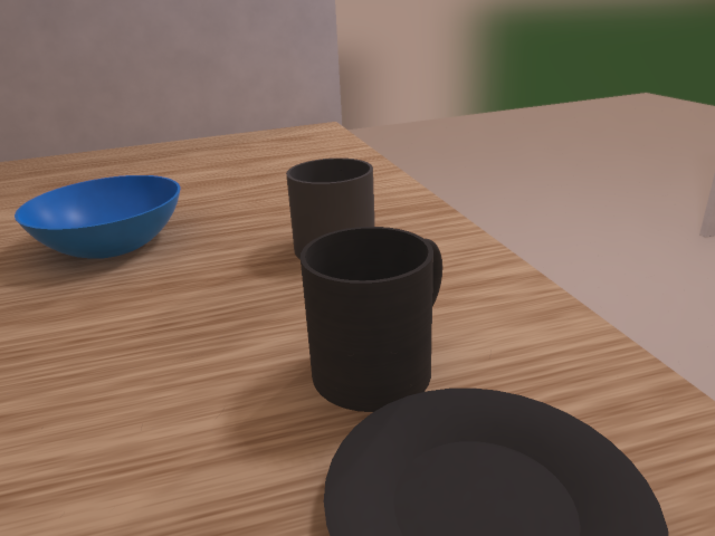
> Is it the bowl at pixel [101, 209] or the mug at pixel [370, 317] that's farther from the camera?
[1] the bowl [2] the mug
[1]
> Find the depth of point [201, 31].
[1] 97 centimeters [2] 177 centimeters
[1]
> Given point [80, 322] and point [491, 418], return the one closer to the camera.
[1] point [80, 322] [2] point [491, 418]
[2]
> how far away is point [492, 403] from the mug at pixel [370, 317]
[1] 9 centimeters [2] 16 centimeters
[1]
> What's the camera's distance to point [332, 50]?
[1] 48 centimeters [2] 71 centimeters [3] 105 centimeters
[3]
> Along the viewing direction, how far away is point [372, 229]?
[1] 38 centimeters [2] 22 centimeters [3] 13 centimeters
[1]
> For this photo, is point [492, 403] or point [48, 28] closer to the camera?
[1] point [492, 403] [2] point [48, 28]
[1]
